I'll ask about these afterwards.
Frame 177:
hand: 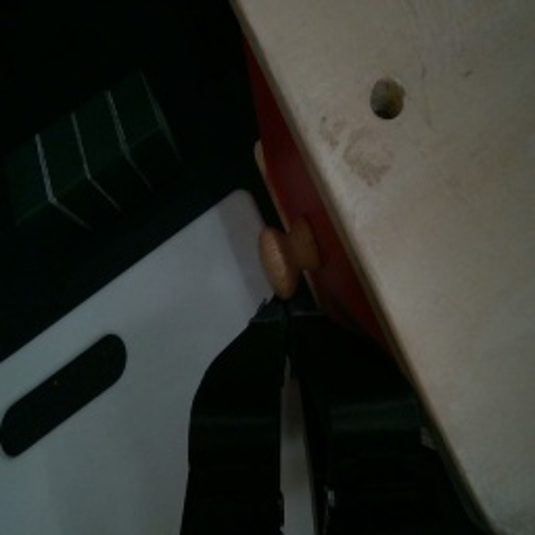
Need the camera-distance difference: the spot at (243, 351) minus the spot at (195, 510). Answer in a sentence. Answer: Measured from the camera, the spot at (243, 351) sits behind the spot at (195, 510) by 27 mm.
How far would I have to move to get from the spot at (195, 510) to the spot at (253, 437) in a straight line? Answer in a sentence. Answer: Measured in 3D, the distance from the spot at (195, 510) to the spot at (253, 437) is 16 mm.
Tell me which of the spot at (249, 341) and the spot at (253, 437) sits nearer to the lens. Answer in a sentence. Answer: Comparing the spot at (249, 341) with the spot at (253, 437), the nearer to the camera is the spot at (253, 437).
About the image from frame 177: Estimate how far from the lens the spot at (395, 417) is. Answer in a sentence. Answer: Judging by eye, the spot at (395, 417) is 71 mm from the camera.
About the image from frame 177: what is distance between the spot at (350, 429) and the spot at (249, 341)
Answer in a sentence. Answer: A string stretched from the spot at (350, 429) to the spot at (249, 341) would measure 38 mm.
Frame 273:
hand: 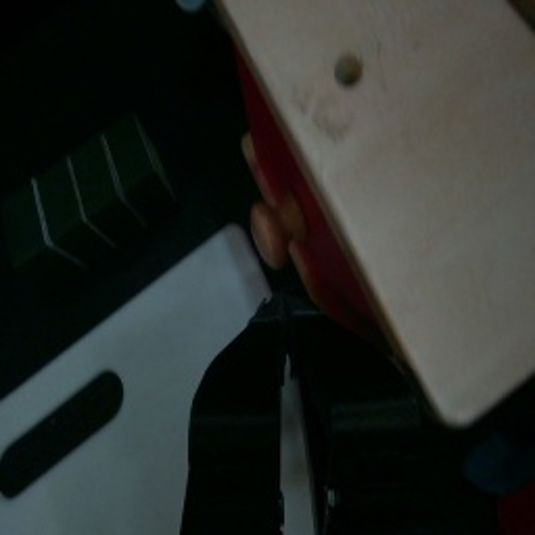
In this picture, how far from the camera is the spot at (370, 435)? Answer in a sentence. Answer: The camera is separated from the spot at (370, 435) by 71 mm.
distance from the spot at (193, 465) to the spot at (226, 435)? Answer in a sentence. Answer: The vector from the spot at (193, 465) to the spot at (226, 435) has a length of 9 mm.
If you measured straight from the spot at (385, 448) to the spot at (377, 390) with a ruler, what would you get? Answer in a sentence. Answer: distance from the spot at (385, 448) to the spot at (377, 390) is roughly 10 mm
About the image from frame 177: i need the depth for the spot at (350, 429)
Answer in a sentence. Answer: The distance between the lens and the spot at (350, 429) is 71 mm.
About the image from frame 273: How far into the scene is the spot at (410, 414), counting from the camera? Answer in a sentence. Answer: The image puts the spot at (410, 414) at a depth of 71 mm.
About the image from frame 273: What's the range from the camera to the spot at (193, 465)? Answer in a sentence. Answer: Looking through the camera, the spot at (193, 465) is about 71 mm away.
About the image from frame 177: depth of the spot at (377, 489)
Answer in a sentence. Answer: Measured from the camera, the spot at (377, 489) is 68 mm away.
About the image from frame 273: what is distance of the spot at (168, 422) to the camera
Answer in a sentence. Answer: The distance from the camera to the spot at (168, 422) is 163 mm.
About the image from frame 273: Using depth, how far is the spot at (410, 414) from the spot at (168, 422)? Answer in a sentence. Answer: A straight line from the spot at (410, 414) to the spot at (168, 422) would be 127 mm long.
